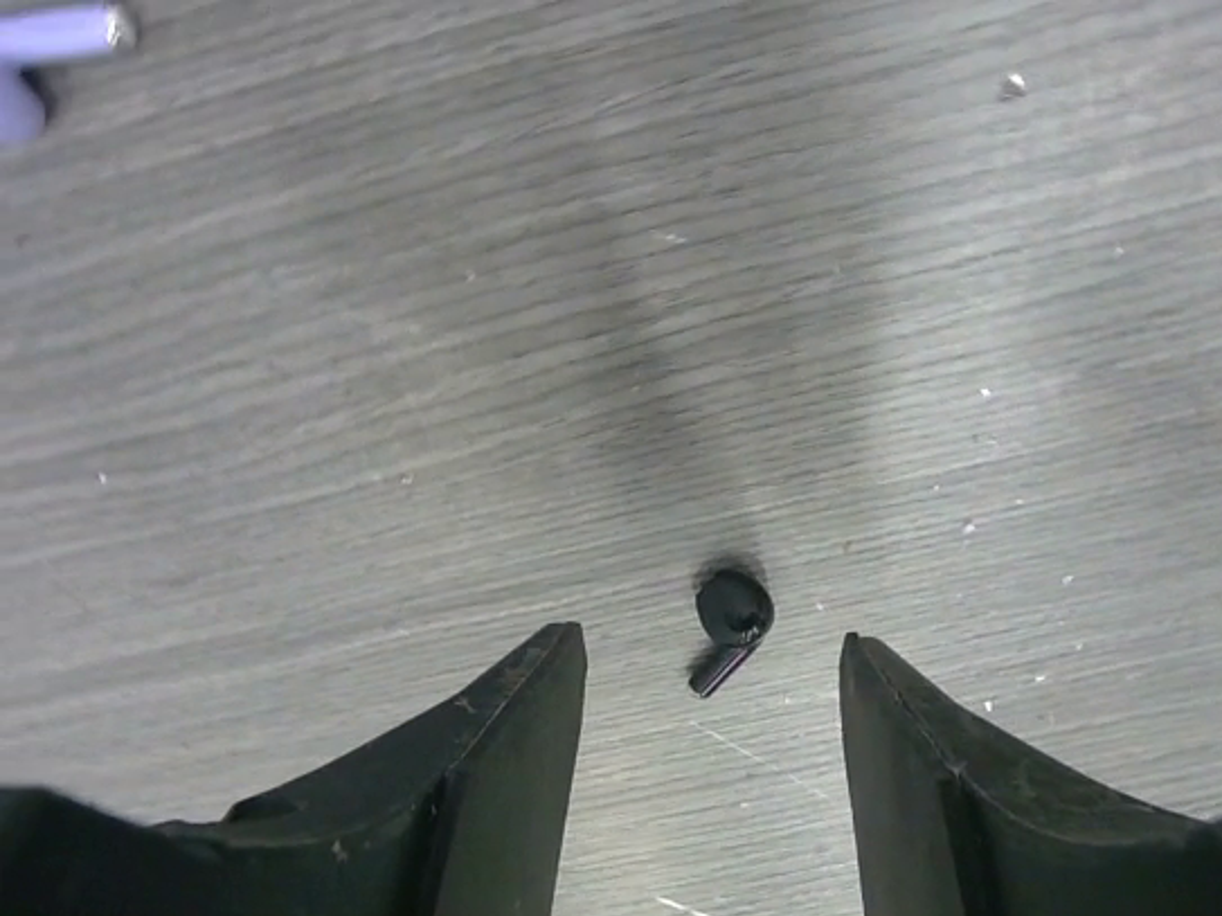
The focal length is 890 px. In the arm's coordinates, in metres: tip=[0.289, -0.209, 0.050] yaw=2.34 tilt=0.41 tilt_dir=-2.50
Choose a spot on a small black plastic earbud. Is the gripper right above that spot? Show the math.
Small black plastic earbud: at (732, 602)
Going straight down, the gripper lands at: (699, 546)
Gap right in the image: about 0.007 m
Gap up in the image: about -0.010 m
Image right, in the arm's axes = (cos(yaw), sin(yaw)) = (cos(2.34), sin(2.34)) = (-0.696, 0.718)
Image up, in the arm's axes = (-sin(yaw), cos(yaw)) = (-0.718, -0.696)
Move = gap right * image right + gap up * image up = 0.007 * (-0.696, 0.718) + (-0.010) * (-0.718, -0.696) = (0.002, 0.012) m
New position = tip + move = (0.289, -0.209) + (0.002, 0.012) = (0.291, -0.197) m
Distance to move = sqrt(0.002^2 + 0.012^2) = 0.012 m
Lined up (within 0.02 m)? 0.012 < 0.02, so yes
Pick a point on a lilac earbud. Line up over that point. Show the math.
Lilac earbud: at (61, 34)
Going straight down, the gripper lands at: (699, 546)
Gap right in the image: about -0.094 m
Gap up in the image: about 0.091 m
Image right, in the arm's axes = (cos(yaw), sin(yaw)) = (cos(2.34), sin(2.34)) = (-0.696, 0.718)
Image up, in the arm's axes = (-sin(yaw), cos(yaw)) = (-0.718, -0.696)
Move = gap right * image right + gap up * image up = -0.094 * (-0.696, 0.718) + 0.091 * (-0.718, -0.696) = (0.000, -0.131) m
New position = tip + move = (0.289, -0.209) + (0.000, -0.131) = (0.289, -0.340) m
Distance to move = sqrt(0.000^2 + (-0.131)^2) = 0.131 m
Lined up before the move (within 0.02 m)? 0.131 >= 0.02, so no
